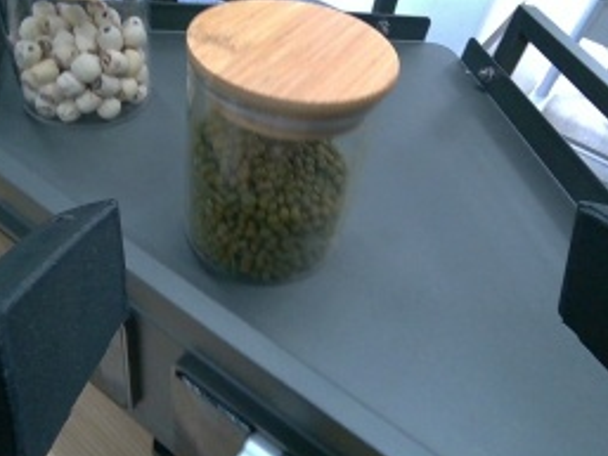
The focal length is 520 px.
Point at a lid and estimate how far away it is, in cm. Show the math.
Location: (296, 62)
Opposite edges: (190, 58), (396, 73)
Apparent size = sqrt((396 - 190)^2 + (73 - 58)^2) = 207 px
Actual size: about 6.2 cm
Distance = focal length * actual size / apparent size = 520 * 6.2 / 207 = 15.6 cm
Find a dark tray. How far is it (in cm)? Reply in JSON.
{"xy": [415, 339], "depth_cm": 19.3}
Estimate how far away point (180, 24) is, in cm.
32.5
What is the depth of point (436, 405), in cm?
17.5
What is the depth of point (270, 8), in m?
0.178
